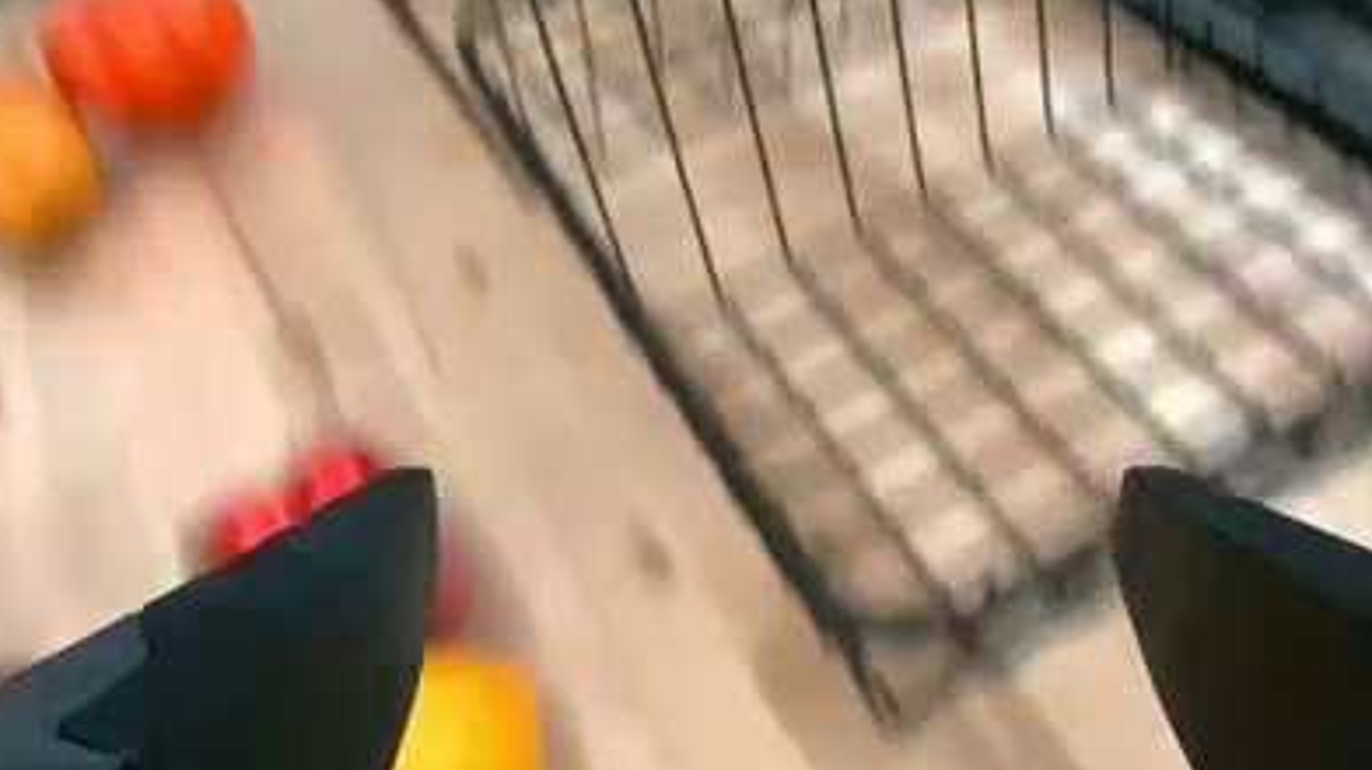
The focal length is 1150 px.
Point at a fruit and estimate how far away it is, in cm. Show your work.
Position in the image: (148, 33)
Endpoints: (60, 83), (246, 21)
Apparent span = sqrt((246 - 60)^2 + (83 - 21)^2) = 196 px
Real span: about 7.8 cm
Depth = focal length * real span / apparent span = 1150 * 7.8 / 196 = 45.8 cm
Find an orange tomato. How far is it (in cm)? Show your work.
Position in the image: (8, 166)
Endpoints: (8, 78), (8, 246)
Apparent span = 246 - 78 = 168 px
Real span: about 6.5 cm
Depth = focal length * real span / apparent span = 1150 * 6.5 / 168 = 44.5 cm
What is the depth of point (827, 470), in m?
0.34
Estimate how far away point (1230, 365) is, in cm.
34.4
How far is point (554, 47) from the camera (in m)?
0.48
